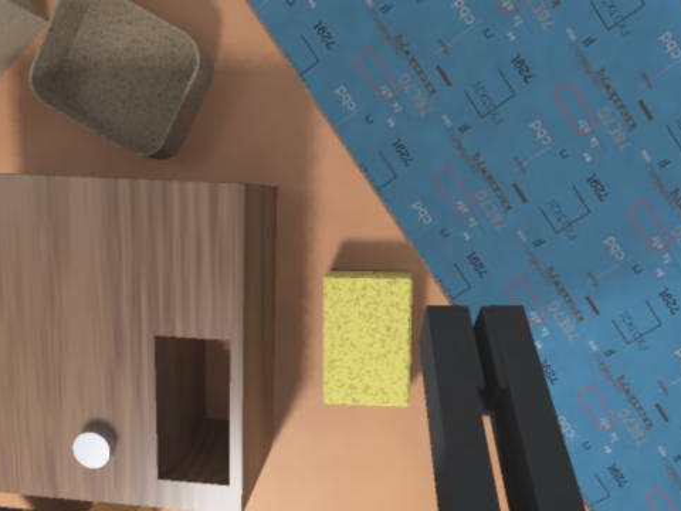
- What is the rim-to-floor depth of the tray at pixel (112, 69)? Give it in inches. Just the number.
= 1.0
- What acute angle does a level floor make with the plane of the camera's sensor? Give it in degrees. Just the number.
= 9
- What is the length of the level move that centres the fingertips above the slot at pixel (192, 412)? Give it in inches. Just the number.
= 7.0
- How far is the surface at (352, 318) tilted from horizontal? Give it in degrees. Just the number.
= 0
